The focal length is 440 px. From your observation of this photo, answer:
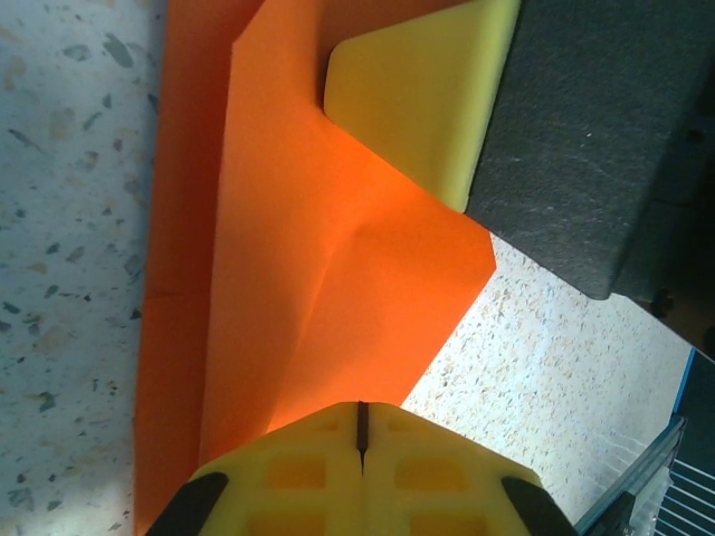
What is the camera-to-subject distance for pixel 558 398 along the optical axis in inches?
9.54

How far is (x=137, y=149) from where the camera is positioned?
7.6cm

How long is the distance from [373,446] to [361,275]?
56 mm

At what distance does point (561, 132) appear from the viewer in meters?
0.071

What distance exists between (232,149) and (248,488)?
0.198 ft

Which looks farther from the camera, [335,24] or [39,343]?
[335,24]

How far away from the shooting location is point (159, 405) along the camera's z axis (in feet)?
0.292

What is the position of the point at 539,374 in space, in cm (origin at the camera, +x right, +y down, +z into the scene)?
(9.1, 5.4, 21.6)

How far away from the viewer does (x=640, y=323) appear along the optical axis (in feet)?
1.049

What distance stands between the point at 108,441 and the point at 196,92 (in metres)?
0.069

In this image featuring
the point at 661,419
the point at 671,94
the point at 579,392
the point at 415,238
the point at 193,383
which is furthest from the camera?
the point at 661,419

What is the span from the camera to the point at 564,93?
6.9cm

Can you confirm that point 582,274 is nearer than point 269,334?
Yes

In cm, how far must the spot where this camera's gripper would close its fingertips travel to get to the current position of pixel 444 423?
8.5

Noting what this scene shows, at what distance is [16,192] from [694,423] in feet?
2.351

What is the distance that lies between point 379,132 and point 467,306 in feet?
0.274

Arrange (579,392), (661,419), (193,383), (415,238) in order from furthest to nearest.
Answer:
(661,419)
(579,392)
(415,238)
(193,383)

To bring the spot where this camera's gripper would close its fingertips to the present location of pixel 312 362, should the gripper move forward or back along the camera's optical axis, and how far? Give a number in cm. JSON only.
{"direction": "forward", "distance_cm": 2.3}

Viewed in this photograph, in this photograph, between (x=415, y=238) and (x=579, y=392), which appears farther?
(x=579, y=392)

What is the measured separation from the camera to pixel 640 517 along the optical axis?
19.65 inches

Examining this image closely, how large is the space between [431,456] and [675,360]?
494 millimetres

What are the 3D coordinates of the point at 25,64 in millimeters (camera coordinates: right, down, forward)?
(-49, -30, 63)

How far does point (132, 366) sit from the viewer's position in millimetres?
84

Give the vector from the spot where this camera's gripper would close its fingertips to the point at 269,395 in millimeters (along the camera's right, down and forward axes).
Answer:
(-23, -2, 15)

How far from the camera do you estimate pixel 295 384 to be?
4.46 inches

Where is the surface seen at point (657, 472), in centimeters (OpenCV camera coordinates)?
(35.8, 24.5, 51.3)

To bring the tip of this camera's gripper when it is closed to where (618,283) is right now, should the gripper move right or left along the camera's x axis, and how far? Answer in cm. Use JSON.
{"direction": "right", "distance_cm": 5.0}
